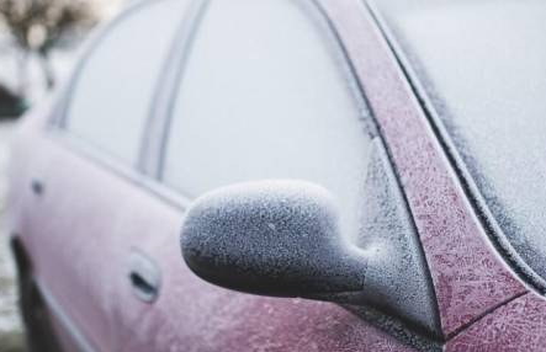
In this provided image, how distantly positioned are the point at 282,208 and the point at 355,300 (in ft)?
0.62

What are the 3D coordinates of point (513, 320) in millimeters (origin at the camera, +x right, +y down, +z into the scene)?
(315, 190, 778)

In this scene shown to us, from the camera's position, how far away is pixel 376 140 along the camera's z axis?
1009 millimetres

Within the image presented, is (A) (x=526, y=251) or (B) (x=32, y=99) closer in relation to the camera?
(A) (x=526, y=251)

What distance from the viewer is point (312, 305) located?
3.31ft

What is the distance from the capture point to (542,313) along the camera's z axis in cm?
77

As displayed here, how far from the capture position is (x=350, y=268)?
0.87 m

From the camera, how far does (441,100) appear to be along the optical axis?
3.38ft

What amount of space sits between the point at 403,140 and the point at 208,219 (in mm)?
342

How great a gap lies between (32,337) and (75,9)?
20.4m

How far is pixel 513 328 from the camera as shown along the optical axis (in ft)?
2.53

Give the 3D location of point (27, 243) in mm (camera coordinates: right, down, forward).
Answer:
(-950, 260, 2368)

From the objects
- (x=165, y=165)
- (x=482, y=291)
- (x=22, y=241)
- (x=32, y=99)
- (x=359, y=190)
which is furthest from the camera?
(x=32, y=99)

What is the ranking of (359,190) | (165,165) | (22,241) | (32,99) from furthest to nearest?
(32,99), (22,241), (165,165), (359,190)

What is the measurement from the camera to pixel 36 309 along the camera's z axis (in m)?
2.57

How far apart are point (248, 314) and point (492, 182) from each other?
484mm

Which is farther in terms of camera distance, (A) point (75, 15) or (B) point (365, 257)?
(A) point (75, 15)

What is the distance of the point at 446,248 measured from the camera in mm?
858

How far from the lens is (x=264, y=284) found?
0.86 metres

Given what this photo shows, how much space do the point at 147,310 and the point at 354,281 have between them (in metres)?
0.63

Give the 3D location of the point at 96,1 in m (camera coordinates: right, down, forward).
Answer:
(-6.14, -6.09, 21.09)

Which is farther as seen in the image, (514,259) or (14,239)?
(14,239)

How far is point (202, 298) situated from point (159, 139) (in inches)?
23.3
